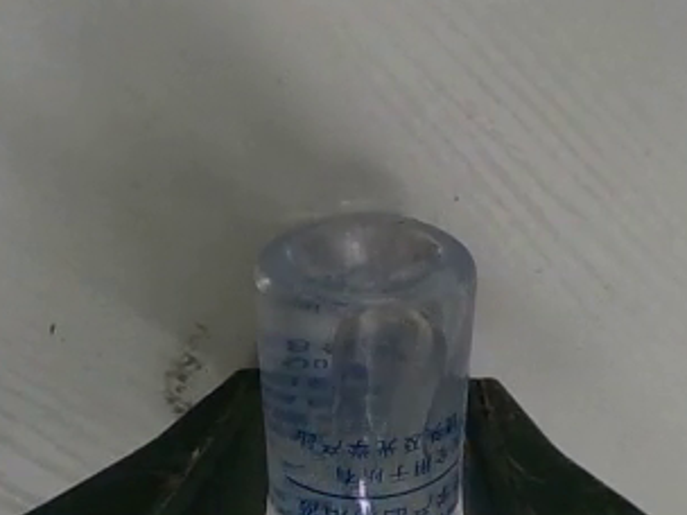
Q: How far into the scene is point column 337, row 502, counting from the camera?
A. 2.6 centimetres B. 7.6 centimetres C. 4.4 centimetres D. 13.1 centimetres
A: D
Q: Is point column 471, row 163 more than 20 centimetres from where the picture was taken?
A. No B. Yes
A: A
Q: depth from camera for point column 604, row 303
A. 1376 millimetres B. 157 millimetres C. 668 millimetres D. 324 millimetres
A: B
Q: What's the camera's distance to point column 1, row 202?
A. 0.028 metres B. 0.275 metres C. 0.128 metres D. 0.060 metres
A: C
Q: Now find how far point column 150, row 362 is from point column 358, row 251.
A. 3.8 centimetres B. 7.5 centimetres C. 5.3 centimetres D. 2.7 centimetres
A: A
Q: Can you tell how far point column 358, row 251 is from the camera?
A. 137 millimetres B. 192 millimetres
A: A
